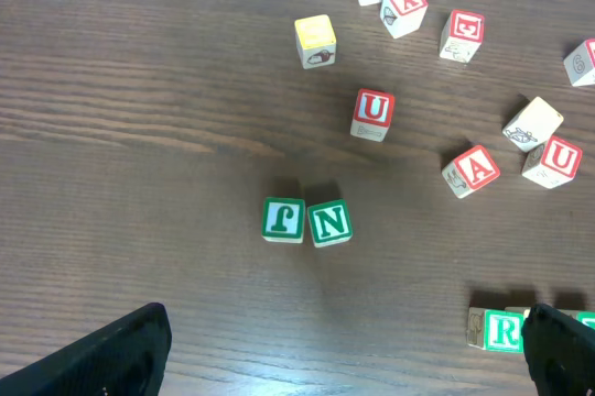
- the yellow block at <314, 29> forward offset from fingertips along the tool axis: 0.26 metres
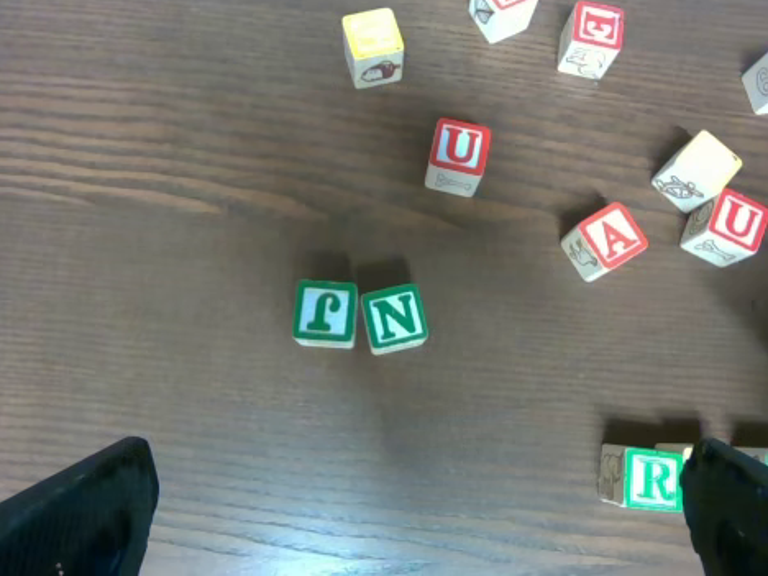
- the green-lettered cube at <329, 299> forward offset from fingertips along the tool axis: 0.17 metres
